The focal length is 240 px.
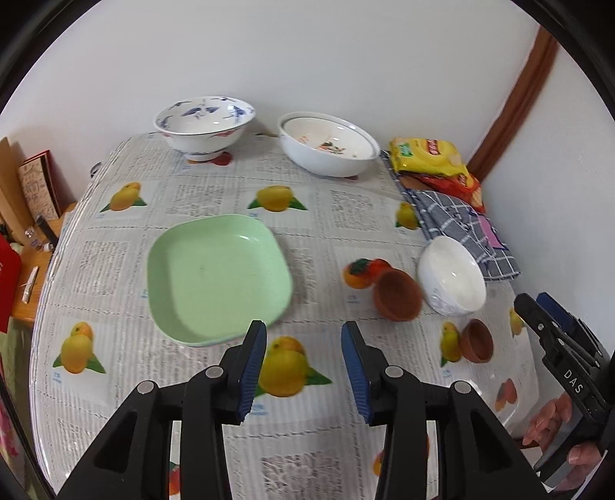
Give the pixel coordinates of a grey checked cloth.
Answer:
[457,219]

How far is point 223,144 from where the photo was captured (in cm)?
32.9

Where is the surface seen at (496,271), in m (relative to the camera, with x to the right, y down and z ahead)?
(0.402, 0.008, 0.372)

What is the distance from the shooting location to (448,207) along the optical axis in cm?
39.9

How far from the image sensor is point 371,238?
350 millimetres

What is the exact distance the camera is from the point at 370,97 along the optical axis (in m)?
0.418

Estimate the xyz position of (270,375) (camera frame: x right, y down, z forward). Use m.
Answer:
(-0.033, 0.107, 0.217)

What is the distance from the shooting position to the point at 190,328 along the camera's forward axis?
0.683ft

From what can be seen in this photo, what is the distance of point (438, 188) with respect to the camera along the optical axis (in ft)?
1.560

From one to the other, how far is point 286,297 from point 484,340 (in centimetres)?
31.1

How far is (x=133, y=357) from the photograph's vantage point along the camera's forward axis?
0.608 feet

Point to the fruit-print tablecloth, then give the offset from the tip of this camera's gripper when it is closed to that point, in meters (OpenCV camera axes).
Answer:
(327, 215), offset (0.036, -0.114, 0.223)

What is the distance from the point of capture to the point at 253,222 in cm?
26.3

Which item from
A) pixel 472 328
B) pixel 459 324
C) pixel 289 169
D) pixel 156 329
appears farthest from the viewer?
pixel 289 169

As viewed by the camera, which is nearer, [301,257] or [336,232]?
[301,257]

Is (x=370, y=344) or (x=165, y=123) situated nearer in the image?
(x=370, y=344)

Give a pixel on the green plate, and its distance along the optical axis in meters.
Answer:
(219,275), 0.247 meters

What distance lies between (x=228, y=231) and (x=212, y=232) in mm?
19

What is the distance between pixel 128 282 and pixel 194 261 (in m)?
0.092

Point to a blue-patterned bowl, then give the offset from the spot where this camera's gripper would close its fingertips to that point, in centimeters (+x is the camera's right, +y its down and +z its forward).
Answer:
(204,125), offset (-19.9, -31.9, 25.0)

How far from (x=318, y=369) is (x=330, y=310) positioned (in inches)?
2.79
